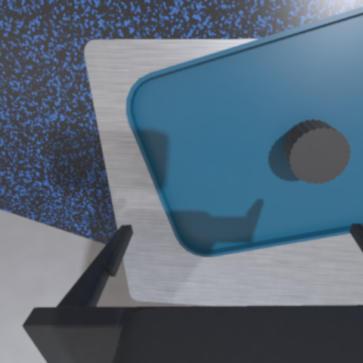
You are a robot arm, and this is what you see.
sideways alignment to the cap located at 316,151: right: 5.2 cm
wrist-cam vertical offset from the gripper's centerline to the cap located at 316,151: up: 1.0 cm
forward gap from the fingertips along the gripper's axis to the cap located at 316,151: 6.2 cm
